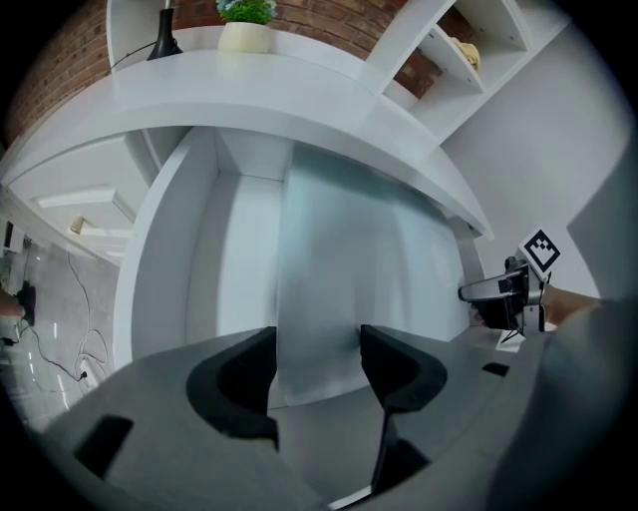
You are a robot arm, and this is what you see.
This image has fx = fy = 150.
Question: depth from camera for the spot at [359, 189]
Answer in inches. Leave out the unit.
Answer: 5.0

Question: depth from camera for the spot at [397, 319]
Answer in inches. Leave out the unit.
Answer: 4.4

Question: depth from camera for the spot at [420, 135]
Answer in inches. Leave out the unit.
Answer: 8.8

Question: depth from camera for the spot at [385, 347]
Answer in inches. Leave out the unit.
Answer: 2.6

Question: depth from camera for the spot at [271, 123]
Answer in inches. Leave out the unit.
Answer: 2.7

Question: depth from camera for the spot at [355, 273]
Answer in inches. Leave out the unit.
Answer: 4.2

